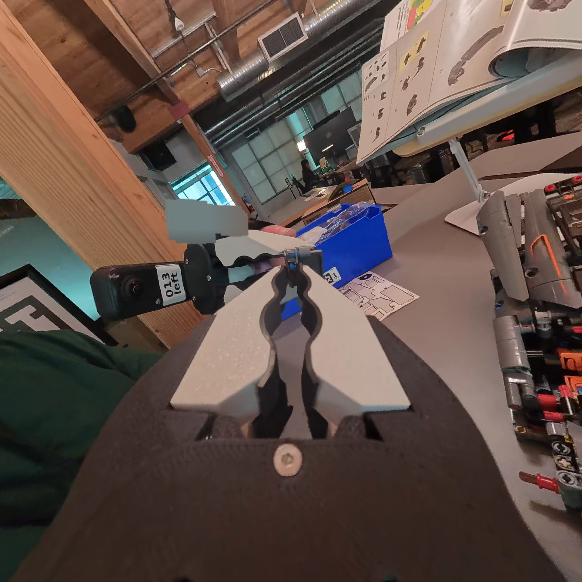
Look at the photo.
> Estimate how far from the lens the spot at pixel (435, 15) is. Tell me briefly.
The range from the camera to the spot at pixel (435, 15) is 37.5 centimetres.
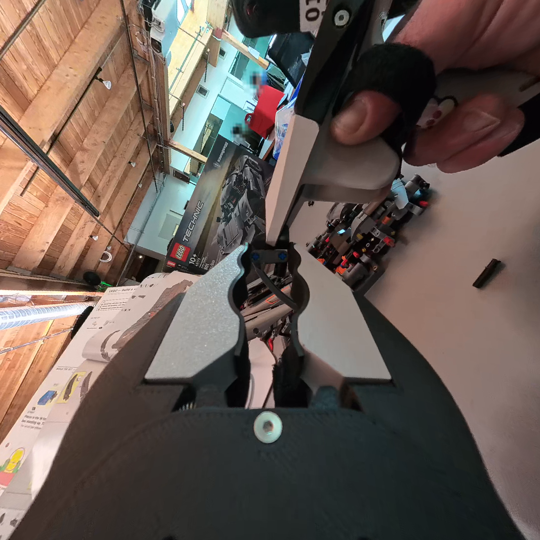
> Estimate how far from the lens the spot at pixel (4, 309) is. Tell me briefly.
The range from the camera to the spot at pixel (4, 309) is 264.8 centimetres.
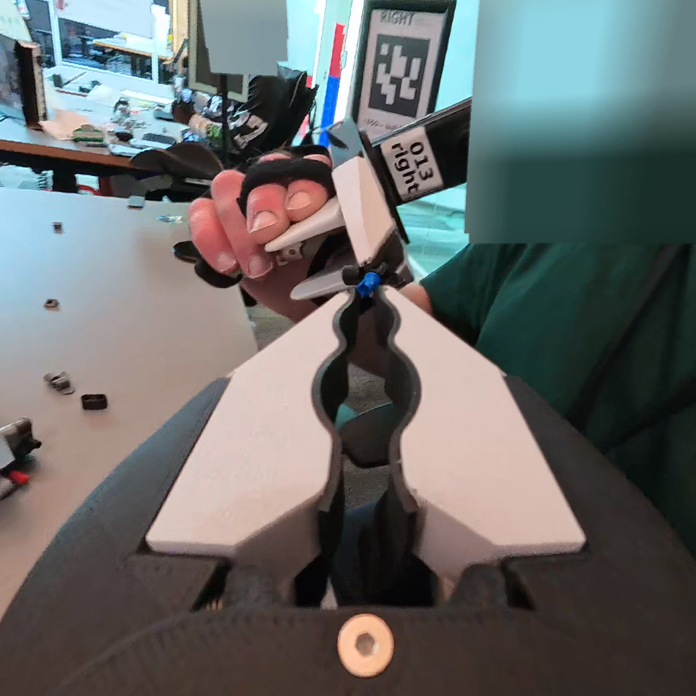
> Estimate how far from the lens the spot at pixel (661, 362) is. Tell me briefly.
The range from the camera to the spot at pixel (661, 362) is 22.8 centimetres.
